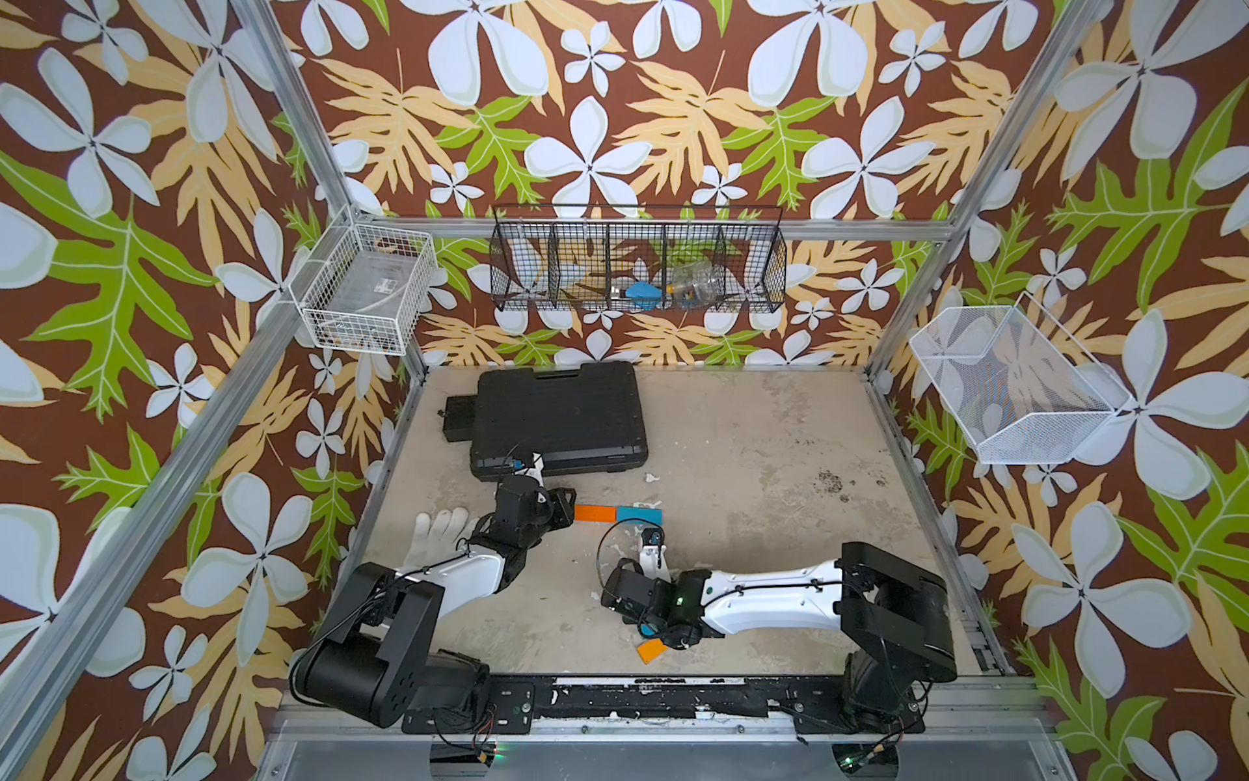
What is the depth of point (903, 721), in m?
0.74
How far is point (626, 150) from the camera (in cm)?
85.3
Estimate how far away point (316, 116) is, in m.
0.81
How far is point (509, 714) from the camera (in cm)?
74.6
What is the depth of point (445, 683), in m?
0.59
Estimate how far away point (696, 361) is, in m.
1.27
